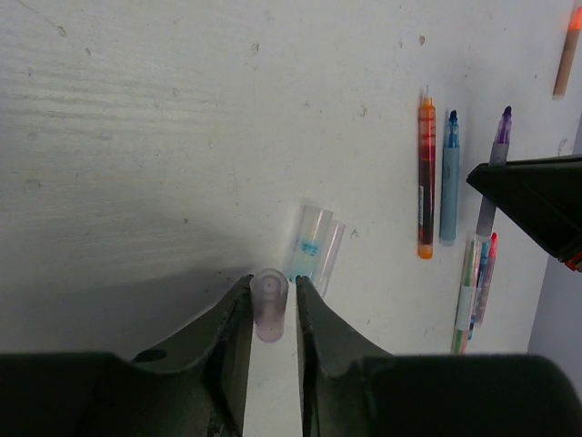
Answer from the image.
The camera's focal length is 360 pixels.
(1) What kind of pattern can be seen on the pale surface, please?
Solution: Wood grain with small knots
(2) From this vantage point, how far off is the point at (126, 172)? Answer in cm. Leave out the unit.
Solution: 11.4
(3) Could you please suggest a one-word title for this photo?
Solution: Tabletop
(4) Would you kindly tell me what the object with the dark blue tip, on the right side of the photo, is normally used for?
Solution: It is normally used for writing or drawing.
